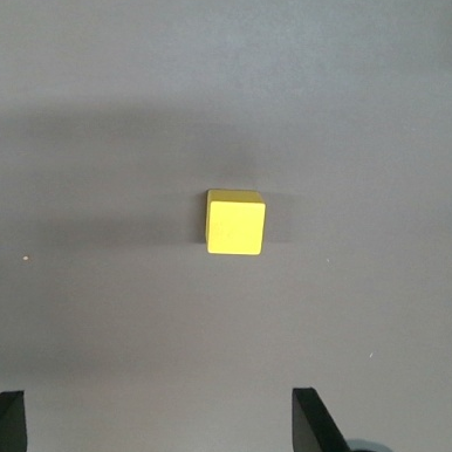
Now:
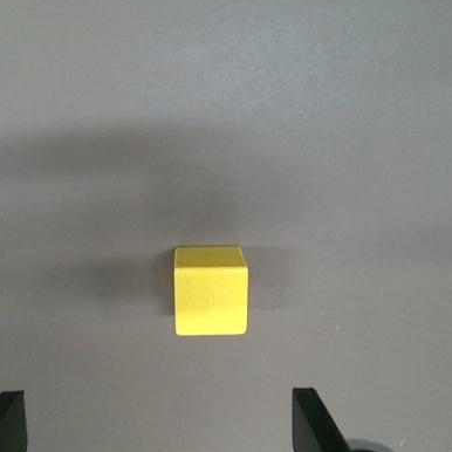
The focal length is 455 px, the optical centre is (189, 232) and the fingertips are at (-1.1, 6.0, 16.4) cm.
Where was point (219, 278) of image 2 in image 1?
[243, 210]
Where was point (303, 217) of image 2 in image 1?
[309, 172]
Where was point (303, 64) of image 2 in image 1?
[316, 54]
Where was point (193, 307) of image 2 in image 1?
[222, 232]
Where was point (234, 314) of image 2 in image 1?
[252, 239]
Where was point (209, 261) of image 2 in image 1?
[235, 198]
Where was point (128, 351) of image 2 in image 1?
[165, 269]
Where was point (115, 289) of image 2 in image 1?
[159, 220]
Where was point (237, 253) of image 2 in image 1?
[256, 195]
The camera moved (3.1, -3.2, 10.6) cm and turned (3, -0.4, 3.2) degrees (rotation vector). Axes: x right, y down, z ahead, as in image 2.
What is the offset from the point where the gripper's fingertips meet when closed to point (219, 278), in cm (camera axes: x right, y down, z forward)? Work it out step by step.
Same point in image 1: (243, 210)
Lens distortion: small
Corrected for the turn = (243, 210) rotated by (-3, 0.4, -3.2) degrees = (246, 231)
Shift in y = 231 - 278 = -47 px
Pixels from centre = 231 - 232 = -1 px
Depth = (focal length * move down - pixels from centre * move ahead) / shift = (455 * (-3.2) - (-1) * 10.6) / (-47) = (-1456 - (-10.6)) / (-47) = -1445.4 / (-47) = 30.8 cm
Right of the camera = (x - centre x) * depth / focal length = (219 - 189) * 30.8 / 455 = 2.0 cm
Down from the camera = (y - centre y) * depth / focal length = (278 - 232) * 30.8 / 455 = 3.1 cm
Offset = (right, down, depth) - fingertips = (2.0, 3.1, 30.8) - (-1.1, 6.0, 16.4) = (3.1, -2.9, 14.4) cm
If I closed now, would that point be between the fingertips? no
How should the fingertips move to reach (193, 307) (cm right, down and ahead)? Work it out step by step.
Same point in image 1: (222, 232)
Lens distortion: small
Corrected for the turn = (222, 232) rotated by (-3, 0.4, -3.2) degrees = (226, 254)
Shift in y = 254 - 307 = -53 px
Pixels from centre = 254 - 232 = 22 px
Depth = (focal length * move down - pixels from centre * move ahead) / shift = (455 * (-3.2) - 22 * 10.6) / (-53) = (-1456 - 233.2) / (-53) = -1689.2 / (-53) = 31.9 cm
Right of the camera = (x - centre x) * depth / focal length = (193 - 189) * 31.9 / 455 = 0.3 cm
Down from the camera = (y - centre y) * depth / focal length = (307 - 232) * 31.9 / 455 = 5.3 cm
Offset = (right, down, depth) - fingertips = (0.3, 5.3, 31.9) - (-1.1, 6.0, 16.4) = (1.4, -0.7, 15.5) cm
If I closed now, would that point be between the fingertips? no
